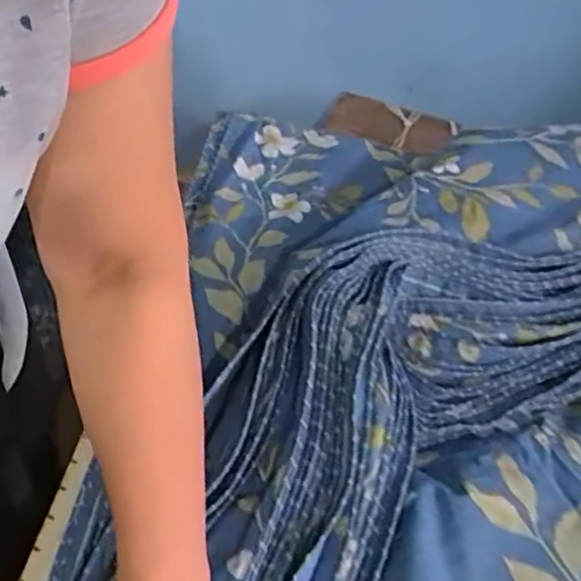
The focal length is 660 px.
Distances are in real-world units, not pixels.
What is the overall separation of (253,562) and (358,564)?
71 millimetres

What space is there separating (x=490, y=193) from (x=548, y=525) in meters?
0.357

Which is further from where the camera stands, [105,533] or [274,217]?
[274,217]

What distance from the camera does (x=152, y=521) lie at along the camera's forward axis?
0.367 m

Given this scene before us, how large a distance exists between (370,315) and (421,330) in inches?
3.55

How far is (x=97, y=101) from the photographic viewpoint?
278 mm

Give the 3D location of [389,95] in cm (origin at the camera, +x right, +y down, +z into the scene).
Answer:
(20.1, -43.4, 151.6)

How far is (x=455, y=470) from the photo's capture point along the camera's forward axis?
1.816 feet

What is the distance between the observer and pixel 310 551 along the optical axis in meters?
0.462

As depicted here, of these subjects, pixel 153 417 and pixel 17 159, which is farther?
pixel 153 417

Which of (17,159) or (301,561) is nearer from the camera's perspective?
(17,159)

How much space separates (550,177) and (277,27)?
943 mm

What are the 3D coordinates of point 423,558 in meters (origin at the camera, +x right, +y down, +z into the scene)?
(0.083, 0.181, 0.493)

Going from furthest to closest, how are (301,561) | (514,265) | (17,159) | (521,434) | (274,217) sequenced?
(274,217) > (514,265) > (521,434) > (301,561) > (17,159)

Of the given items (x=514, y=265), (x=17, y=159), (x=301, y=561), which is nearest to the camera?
(x=17, y=159)

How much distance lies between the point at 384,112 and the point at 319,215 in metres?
0.828

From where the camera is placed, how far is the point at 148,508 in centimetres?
36.7

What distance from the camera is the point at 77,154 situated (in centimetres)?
29.2

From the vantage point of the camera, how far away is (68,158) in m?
0.294

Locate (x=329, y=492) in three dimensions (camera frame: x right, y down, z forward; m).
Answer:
(0.021, 0.141, 0.492)

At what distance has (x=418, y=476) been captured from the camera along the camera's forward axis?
54.7 cm

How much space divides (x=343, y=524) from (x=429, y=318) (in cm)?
21.9

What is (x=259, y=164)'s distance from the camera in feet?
2.756
